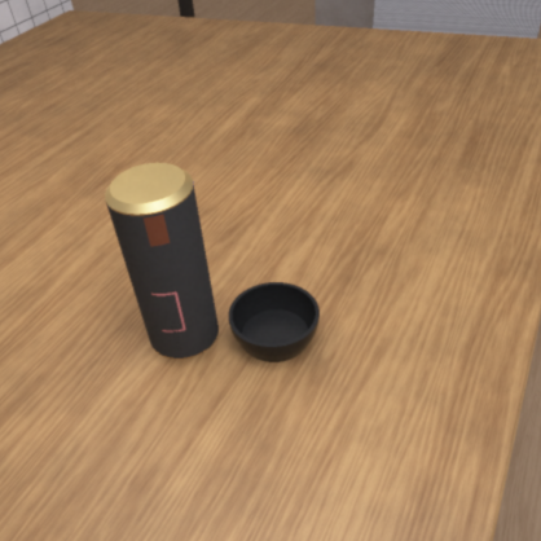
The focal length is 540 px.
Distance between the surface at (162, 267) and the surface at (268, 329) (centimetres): 10.9 cm
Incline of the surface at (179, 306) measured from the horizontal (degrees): 90°
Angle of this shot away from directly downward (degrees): 50°
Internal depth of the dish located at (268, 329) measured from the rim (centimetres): 2.1 cm
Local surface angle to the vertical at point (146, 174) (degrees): 90°
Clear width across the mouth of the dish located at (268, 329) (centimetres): 5.9 cm
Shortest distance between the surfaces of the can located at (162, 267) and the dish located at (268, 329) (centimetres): 1.0 cm
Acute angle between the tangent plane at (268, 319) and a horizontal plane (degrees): 0°
